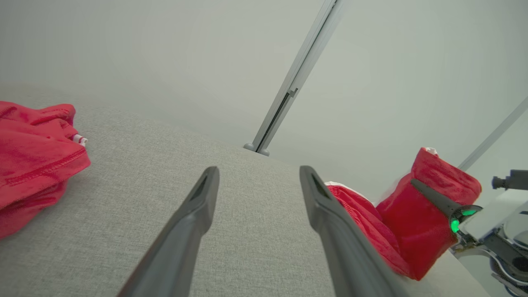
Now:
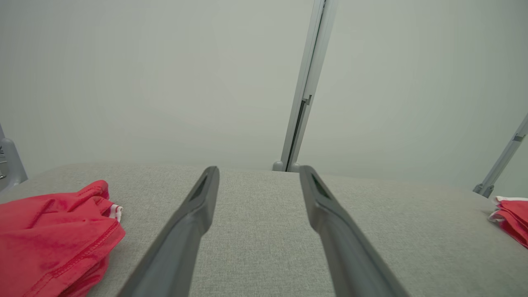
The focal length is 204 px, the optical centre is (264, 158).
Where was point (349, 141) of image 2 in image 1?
[319, 142]
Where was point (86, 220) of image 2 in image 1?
[51, 137]
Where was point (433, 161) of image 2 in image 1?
[382, 179]
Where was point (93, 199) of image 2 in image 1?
[58, 120]
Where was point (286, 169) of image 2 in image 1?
[256, 151]
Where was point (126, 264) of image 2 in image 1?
[84, 196]
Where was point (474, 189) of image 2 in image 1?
hidden
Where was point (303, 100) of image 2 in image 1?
[288, 91]
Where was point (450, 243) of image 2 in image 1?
hidden
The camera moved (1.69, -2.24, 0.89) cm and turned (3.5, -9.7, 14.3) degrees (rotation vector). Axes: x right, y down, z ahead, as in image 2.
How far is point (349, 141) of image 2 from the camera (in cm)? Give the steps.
Match in image 1: (319, 142)
Lens distortion: small
Corrected for the turn = (319, 142) rotated by (-3.5, 9.7, -14.3) degrees = (353, 136)
Parallax in y = 136 - 141 = -5 px, too small to triangulate
Depth by eye ≈ 78.2 cm
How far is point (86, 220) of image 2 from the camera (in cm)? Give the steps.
Match in image 1: (51, 137)
Lens distortion: too large to triangulate
Depth by eye ≈ 17.7 cm
